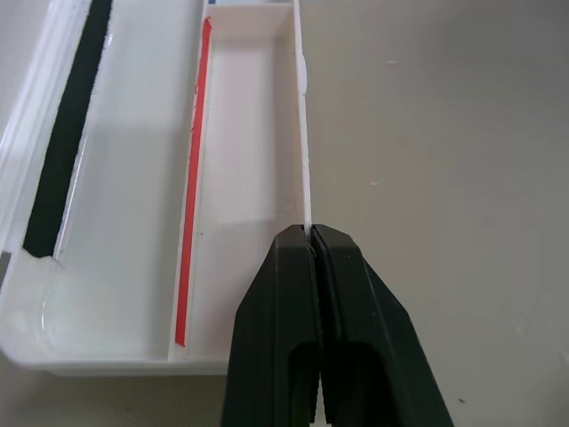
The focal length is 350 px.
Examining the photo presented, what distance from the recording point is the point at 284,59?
14.2 cm

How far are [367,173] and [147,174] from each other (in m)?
0.076

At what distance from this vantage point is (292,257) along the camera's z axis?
0.073m

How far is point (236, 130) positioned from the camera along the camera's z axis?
0.426 ft

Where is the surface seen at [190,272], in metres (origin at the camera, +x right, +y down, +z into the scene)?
(-0.029, 0.018, 0.107)

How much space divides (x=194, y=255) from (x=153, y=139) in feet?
0.156

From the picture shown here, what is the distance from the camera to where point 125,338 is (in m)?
0.099

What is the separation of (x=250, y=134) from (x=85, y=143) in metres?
0.059

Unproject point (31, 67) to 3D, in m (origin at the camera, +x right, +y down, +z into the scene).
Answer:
(-0.085, -0.049, 0.116)

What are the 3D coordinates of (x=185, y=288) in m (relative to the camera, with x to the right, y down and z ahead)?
(-0.030, 0.022, 0.105)

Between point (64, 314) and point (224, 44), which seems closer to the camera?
point (64, 314)

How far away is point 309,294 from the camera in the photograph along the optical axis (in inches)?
2.52

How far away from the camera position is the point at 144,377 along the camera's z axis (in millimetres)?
96

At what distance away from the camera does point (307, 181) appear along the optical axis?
11.0 centimetres

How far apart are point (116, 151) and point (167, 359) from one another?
2.92 inches

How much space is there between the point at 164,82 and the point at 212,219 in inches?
2.42

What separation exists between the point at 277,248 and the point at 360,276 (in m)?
0.019

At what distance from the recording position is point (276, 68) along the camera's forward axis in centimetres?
14.0

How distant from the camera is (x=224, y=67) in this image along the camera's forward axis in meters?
0.141
